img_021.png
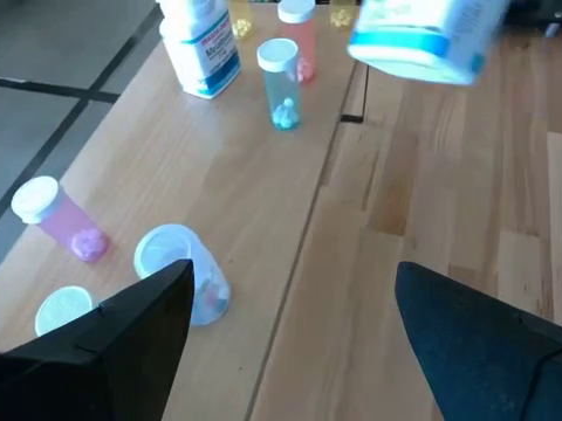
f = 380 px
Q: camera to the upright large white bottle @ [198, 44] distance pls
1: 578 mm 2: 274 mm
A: 2
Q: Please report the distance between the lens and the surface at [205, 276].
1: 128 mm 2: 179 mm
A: 2
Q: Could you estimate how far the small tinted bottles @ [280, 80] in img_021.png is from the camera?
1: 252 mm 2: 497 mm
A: 1
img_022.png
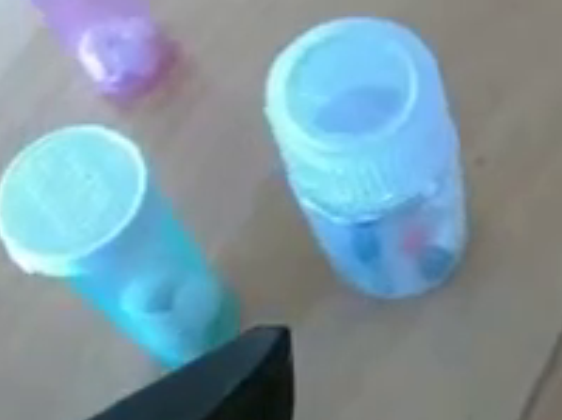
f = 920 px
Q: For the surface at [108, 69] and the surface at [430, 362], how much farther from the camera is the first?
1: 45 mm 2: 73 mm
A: 1
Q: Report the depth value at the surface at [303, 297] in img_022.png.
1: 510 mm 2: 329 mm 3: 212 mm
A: 3
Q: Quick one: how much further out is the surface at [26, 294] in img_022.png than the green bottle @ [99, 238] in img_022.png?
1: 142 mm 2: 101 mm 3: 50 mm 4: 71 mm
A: 4
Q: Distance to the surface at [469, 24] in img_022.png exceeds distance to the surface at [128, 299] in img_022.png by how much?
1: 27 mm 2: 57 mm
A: 2
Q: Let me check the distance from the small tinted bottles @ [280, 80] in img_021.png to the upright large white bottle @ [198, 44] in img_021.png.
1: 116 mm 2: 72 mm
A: 2
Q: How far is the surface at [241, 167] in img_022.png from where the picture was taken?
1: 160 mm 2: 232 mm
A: 2
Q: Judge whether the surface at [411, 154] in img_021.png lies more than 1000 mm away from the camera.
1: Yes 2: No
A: 2
